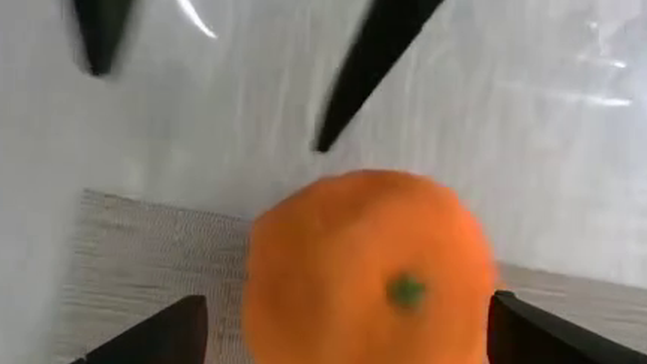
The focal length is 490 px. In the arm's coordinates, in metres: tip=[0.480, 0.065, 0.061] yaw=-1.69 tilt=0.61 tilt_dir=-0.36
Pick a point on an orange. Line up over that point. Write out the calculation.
Orange: pixel (367, 292)
Where the gripper would land: (349, 324)
Gap right in the image ≈ 0.004 m
Gap up in the image ≈ 0.008 m
Image right, in the arm's axes = (cos(yaw), sin(yaw)) = (cos(-1.69), sin(-1.69)) = (-0.119, -0.993)
Image up, in the arm's axes = (-sin(yaw), cos(yaw)) = (0.993, -0.119)
Move = gap right * image right + gap up * image up = 0.004 * (-0.119, -0.993) + 0.008 * (0.993, -0.119) = (0.007, -0.005) m
Goal = tip + move = (0.480, 0.065) + (0.007, -0.005) = (0.487, 0.060) m
Length of the move = sqrt(0.007^2 + (-0.005)^2) = 0.009 m
Lined up before the move (within 0.02 m)? 0.009 < 0.02, so yes
